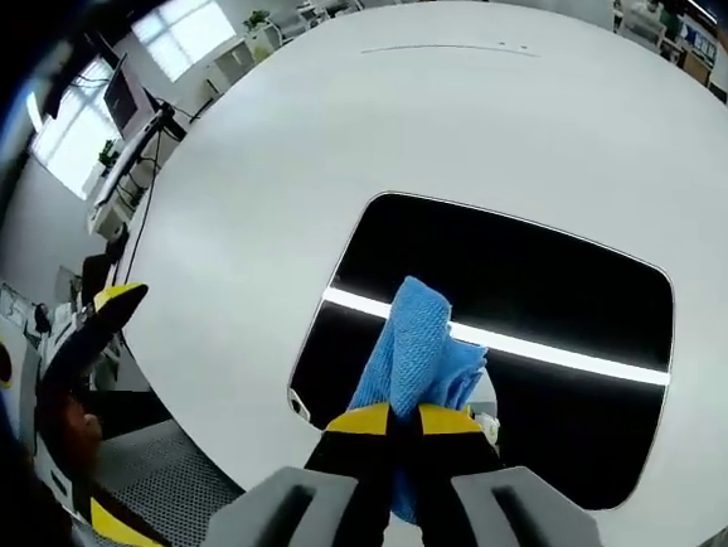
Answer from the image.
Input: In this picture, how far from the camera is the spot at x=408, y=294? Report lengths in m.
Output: It's roughly 0.112m from the lens.
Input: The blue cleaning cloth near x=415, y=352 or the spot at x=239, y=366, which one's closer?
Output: The blue cleaning cloth near x=415, y=352 sits closer.
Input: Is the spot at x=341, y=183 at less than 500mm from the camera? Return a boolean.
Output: true
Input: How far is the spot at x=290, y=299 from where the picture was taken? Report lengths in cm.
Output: 18.1cm from the camera.
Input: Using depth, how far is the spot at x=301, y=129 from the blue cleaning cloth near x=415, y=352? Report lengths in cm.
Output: About 28.8cm apart.
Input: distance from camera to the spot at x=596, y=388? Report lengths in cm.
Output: Estimated at 9.1cm.
